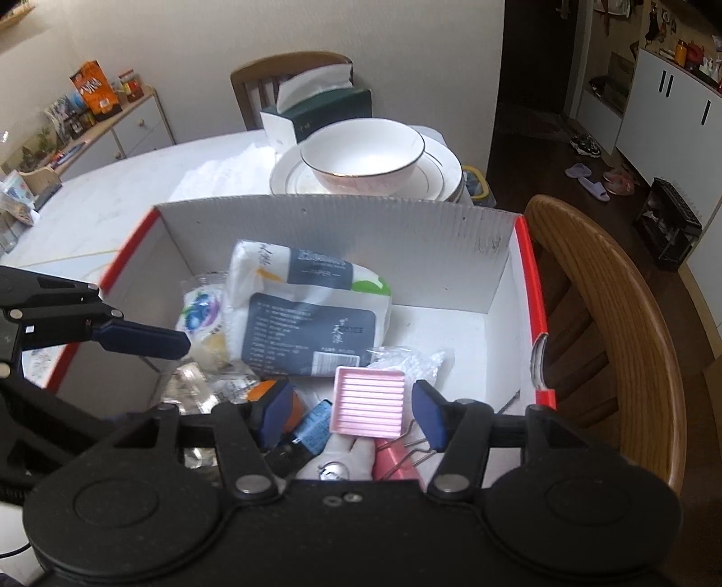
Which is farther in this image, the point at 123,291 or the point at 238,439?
the point at 123,291

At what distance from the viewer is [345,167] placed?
12.71 inches

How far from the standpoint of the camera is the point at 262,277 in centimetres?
21.5

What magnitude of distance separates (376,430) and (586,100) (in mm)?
2950

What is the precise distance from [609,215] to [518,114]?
4.011 feet

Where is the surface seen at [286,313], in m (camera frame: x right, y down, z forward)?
(-0.046, 0.003, 0.229)

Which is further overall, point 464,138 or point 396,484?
point 464,138

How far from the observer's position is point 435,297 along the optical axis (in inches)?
10.50

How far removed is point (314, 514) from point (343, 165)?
328 millimetres

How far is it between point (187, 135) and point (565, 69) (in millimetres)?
2777

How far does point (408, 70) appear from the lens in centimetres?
91.9

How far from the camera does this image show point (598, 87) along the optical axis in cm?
158.4

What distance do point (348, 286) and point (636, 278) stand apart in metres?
0.28

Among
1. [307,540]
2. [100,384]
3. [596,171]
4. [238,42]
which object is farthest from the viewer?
[596,171]

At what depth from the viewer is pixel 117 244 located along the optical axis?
39.1 cm

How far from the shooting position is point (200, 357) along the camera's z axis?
0.22 m

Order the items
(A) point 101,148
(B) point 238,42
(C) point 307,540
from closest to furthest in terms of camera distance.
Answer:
1. (C) point 307,540
2. (A) point 101,148
3. (B) point 238,42

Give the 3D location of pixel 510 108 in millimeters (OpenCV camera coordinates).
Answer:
(1273, -1627, 2155)

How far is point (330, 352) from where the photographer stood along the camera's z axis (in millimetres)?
232

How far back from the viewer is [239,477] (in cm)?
5.7

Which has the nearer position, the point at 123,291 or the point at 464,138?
the point at 123,291

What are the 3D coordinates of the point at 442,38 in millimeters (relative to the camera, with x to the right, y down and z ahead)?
(290, -881, 803)

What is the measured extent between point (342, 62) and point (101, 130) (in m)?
0.81
